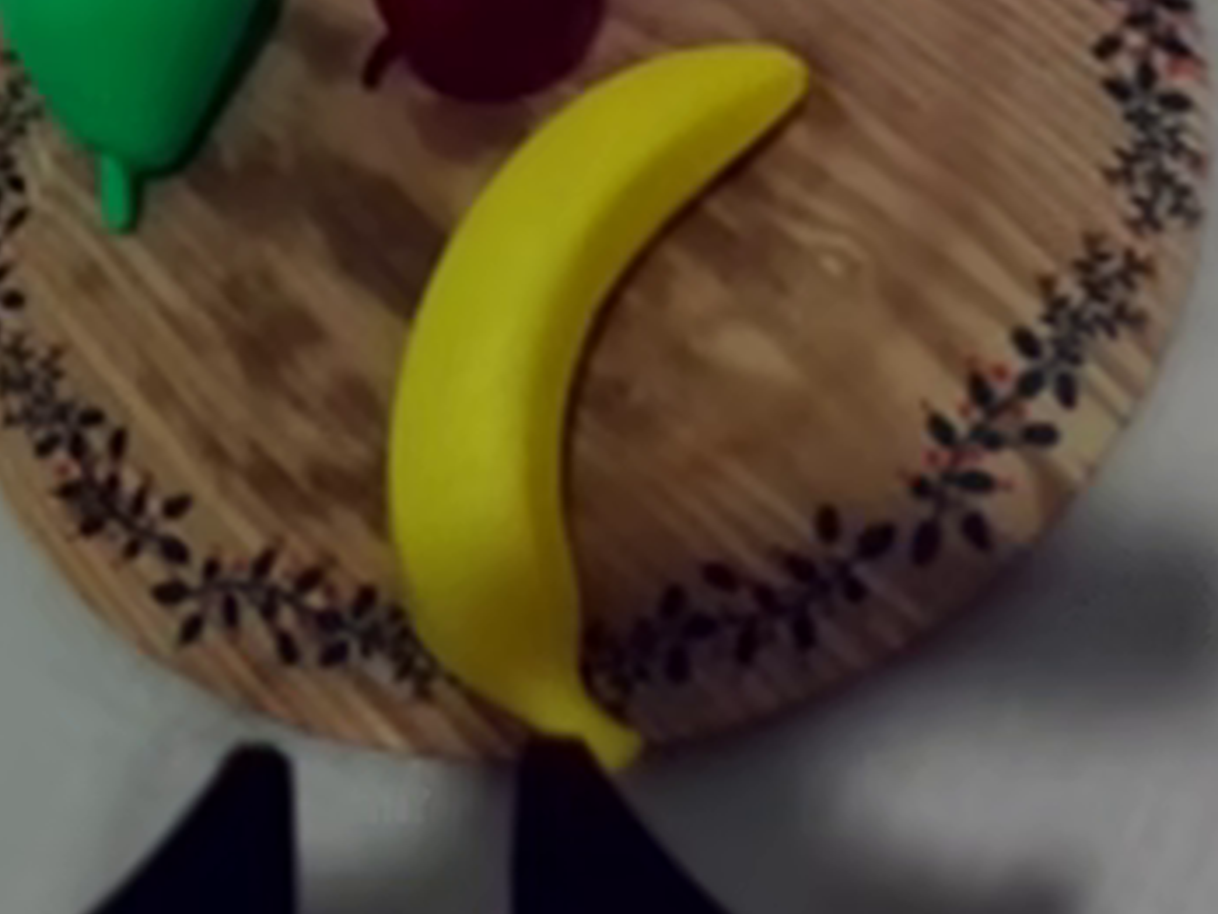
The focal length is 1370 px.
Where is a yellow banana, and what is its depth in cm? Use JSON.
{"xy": [600, 180], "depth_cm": 24.8}
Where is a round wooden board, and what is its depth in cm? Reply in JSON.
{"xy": [876, 358], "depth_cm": 25.7}
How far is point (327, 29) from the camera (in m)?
0.312
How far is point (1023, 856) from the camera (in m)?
0.239
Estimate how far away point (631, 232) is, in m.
0.257
